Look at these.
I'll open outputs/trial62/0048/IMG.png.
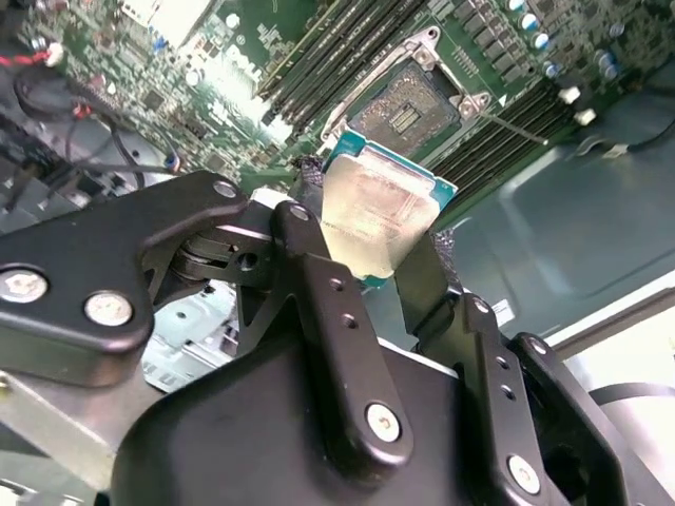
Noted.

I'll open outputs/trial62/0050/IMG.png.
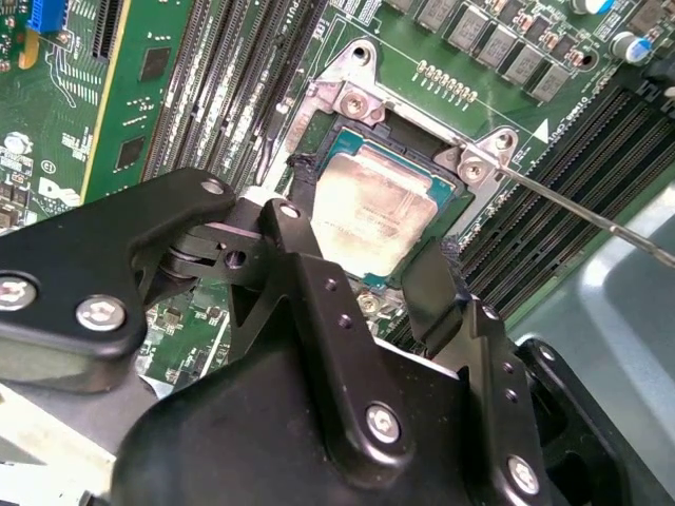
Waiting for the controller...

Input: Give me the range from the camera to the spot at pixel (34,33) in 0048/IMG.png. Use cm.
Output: about 26.5 cm
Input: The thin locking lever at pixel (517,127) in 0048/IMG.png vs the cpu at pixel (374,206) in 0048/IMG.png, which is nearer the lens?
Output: the cpu
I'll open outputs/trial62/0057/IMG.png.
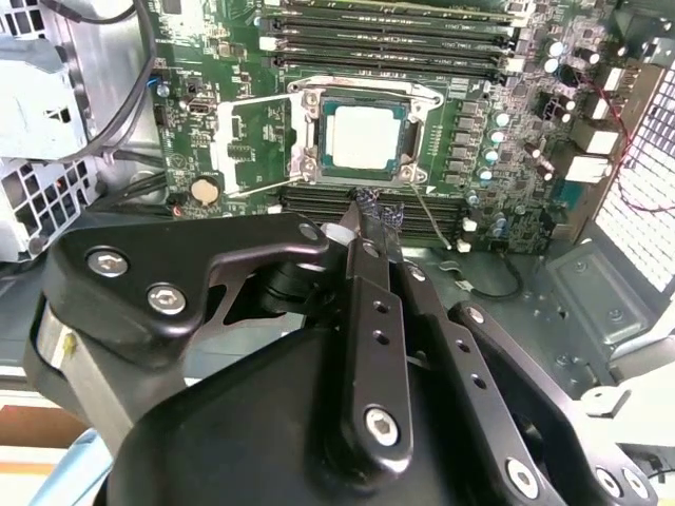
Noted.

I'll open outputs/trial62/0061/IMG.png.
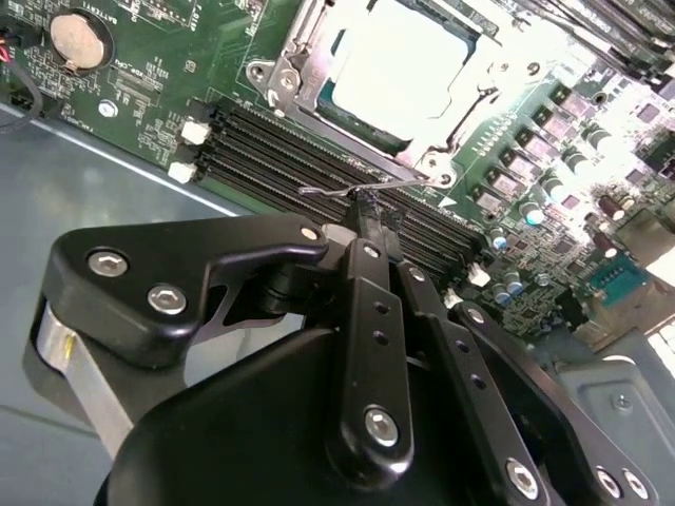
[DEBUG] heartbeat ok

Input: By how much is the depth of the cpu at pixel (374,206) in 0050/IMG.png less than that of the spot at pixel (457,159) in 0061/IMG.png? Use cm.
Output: 4.0 cm
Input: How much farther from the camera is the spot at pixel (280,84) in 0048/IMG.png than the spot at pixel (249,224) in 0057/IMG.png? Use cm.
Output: 17.0 cm
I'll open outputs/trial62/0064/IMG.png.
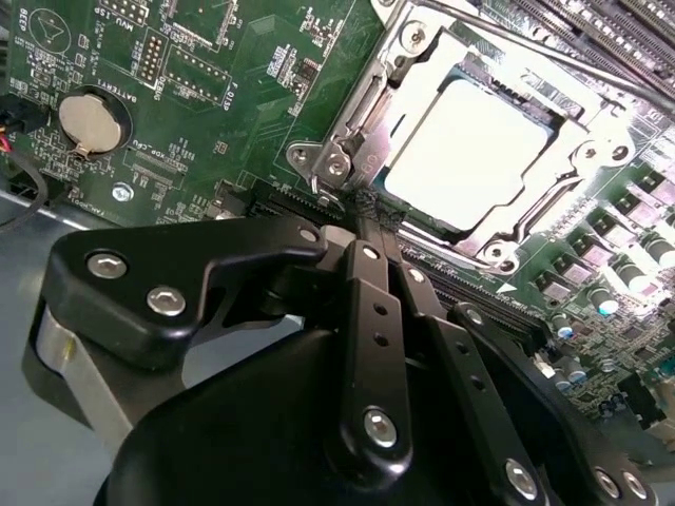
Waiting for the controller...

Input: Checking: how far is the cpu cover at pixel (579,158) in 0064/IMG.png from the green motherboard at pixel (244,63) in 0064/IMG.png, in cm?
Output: about 11.3 cm
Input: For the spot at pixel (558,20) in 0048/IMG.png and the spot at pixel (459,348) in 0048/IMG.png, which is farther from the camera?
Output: the spot at pixel (558,20) in 0048/IMG.png
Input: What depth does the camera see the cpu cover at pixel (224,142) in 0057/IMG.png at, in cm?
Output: about 24.9 cm
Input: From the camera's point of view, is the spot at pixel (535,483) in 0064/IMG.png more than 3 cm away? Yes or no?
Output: yes
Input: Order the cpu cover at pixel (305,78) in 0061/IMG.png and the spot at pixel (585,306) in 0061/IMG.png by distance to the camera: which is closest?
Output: the cpu cover at pixel (305,78) in 0061/IMG.png
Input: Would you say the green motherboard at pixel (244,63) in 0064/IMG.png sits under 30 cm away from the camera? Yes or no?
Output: yes
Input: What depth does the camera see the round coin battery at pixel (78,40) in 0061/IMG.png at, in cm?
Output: about 16.0 cm
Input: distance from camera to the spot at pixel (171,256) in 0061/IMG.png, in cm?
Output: about 8.2 cm
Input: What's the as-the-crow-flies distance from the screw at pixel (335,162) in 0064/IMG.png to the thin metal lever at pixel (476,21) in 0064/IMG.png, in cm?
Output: about 5.9 cm
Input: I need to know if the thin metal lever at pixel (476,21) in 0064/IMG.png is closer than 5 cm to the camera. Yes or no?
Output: no
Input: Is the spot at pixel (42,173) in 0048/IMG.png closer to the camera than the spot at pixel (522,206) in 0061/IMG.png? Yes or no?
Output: no
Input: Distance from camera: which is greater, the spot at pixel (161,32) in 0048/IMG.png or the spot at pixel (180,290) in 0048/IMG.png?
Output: the spot at pixel (161,32) in 0048/IMG.png
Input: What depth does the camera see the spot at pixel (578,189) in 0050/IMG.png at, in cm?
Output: about 15.0 cm
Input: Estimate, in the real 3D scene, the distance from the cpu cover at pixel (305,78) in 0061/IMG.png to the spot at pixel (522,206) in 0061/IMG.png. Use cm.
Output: about 11.6 cm
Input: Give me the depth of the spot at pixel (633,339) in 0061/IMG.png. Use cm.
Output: about 20.1 cm
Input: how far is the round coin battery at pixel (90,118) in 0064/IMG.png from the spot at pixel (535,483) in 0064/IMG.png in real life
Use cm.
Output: about 15.5 cm
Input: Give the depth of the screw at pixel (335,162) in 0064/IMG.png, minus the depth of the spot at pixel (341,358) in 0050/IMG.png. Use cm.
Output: 7.2 cm
